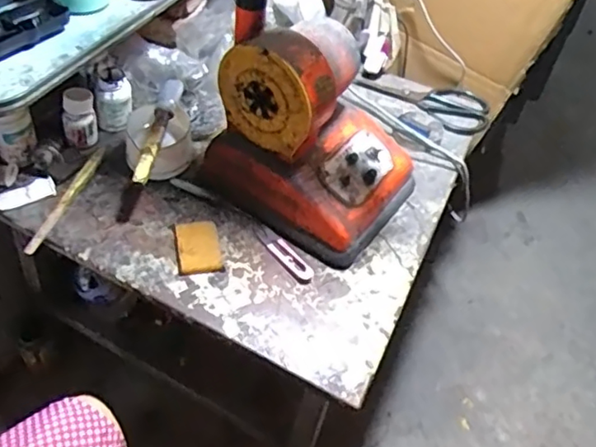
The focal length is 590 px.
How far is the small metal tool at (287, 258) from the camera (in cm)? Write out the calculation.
Opposite edges: (256, 225), (311, 281)
Physical size across the line of sight ≈ 9.6 cm
Size in pixels = sqrt((311 - 256)^2 + (281 - 225)^2) = 78 px
Distance from the camera = focal length * physical size / size in pixels = 590 * 9.6 / 78 = 72.6 cm
